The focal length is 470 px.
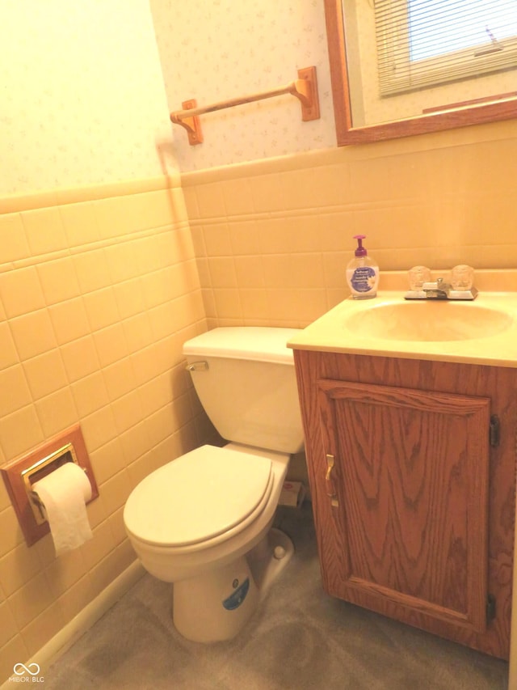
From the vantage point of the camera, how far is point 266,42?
136 cm

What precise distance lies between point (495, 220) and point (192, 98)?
39.8 inches

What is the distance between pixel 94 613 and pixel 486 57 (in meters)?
1.86

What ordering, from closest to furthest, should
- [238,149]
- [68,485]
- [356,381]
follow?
[356,381]
[68,485]
[238,149]

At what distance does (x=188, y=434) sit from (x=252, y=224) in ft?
2.64

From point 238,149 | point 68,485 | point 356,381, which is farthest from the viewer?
point 238,149

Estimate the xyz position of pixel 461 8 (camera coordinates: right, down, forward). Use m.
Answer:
(0.48, -0.80, 1.11)

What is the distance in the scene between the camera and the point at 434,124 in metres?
1.17

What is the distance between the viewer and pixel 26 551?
1.25 m

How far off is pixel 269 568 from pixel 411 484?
2.28 feet

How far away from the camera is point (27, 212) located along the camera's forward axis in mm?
1193

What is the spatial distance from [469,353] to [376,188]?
63 centimetres

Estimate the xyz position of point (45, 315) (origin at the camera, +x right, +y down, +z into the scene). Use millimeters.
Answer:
(-572, -80, 1256)

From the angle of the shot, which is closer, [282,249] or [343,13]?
[343,13]

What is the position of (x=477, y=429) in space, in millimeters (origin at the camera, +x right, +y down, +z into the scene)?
(434, 169, 929)

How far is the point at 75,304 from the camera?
1.33 m

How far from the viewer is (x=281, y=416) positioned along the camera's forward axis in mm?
1452

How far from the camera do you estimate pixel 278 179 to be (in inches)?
57.2

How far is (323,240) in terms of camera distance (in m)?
1.44

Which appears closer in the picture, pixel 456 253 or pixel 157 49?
pixel 456 253

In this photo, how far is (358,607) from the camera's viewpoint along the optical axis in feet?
4.45

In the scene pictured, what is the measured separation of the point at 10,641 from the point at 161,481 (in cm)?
55

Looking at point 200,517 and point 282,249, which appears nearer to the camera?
point 200,517
